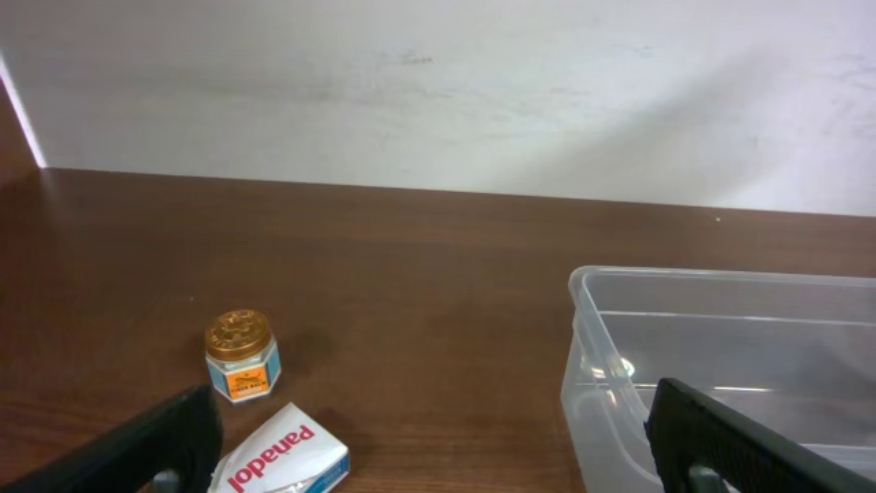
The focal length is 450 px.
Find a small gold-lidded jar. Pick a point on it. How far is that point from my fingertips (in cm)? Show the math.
Where the fingertips would meet: at (435, 405), depth ~ 9.5 cm
Small gold-lidded jar: at (241, 344), depth ~ 27.2 cm
Forward = object depth - fingertip depth = 27.2 - 9.5 = 17.7 cm
Right of the fingertips ~ -12.1 cm
Down from the fingertips ~ 2.6 cm
Total distance = sqrt(forward**2 + right**2 + down**2) = sqrt(17.7**2 + (-12.1)**2 + 2.6**2) = 21.6 cm
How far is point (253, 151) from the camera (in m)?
0.61
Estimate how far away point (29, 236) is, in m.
0.45
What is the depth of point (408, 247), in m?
0.49
